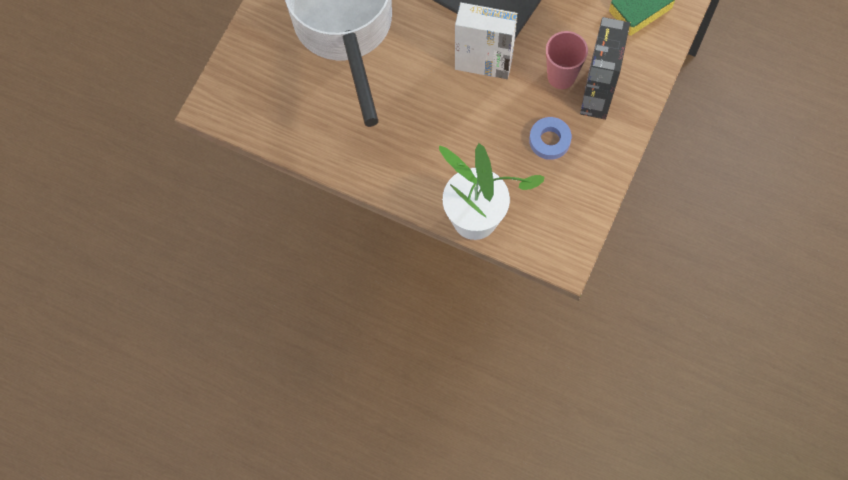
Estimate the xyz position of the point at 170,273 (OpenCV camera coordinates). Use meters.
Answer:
(-0.583, 0.077, 2.784)

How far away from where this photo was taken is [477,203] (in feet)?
5.918

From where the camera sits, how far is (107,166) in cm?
286.9

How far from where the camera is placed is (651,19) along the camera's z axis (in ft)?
6.483

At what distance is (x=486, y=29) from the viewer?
1.821 m

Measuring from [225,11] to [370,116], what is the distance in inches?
51.27

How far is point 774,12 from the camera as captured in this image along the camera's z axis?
2.957 metres

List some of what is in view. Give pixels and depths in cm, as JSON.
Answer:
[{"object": "box", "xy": [484, 40], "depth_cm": 185.2}]

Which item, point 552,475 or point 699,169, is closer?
point 552,475

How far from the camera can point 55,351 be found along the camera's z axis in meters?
2.733

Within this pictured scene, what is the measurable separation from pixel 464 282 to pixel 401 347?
20.8cm

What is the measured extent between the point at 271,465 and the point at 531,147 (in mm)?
1088

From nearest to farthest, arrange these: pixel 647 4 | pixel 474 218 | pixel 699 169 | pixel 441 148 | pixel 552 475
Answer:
pixel 441 148
pixel 474 218
pixel 647 4
pixel 552 475
pixel 699 169

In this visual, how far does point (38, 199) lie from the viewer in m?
2.847

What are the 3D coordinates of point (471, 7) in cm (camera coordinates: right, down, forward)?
(7.2, -35.2, 183.3)

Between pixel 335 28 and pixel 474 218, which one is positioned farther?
pixel 335 28

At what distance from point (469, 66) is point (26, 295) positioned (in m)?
1.348

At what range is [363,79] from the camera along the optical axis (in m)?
1.847
